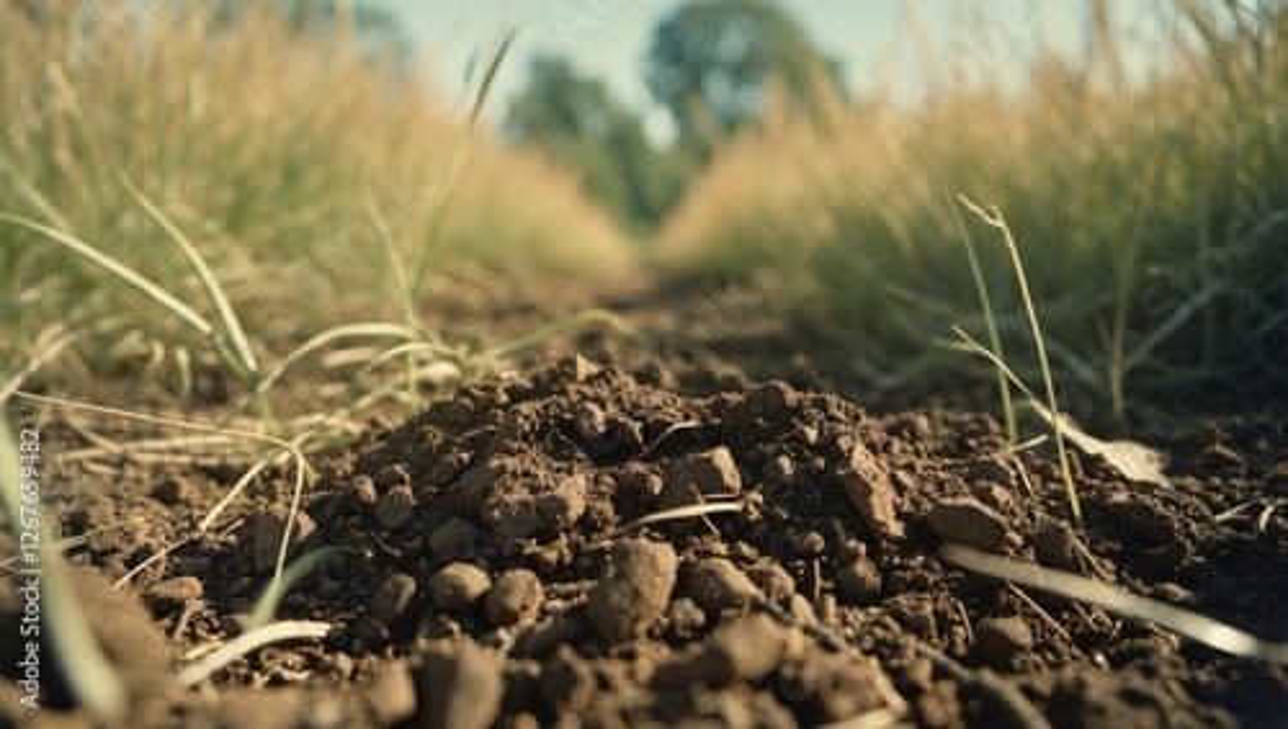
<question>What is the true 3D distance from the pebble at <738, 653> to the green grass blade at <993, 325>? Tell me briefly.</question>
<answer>About 16.3 centimeters, straight-line.</answer>
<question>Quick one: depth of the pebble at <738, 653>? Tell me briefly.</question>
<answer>Looks like 29.7 centimeters.</answer>
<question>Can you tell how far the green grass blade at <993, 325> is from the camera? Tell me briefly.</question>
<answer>Looks like 41.6 centimeters.</answer>
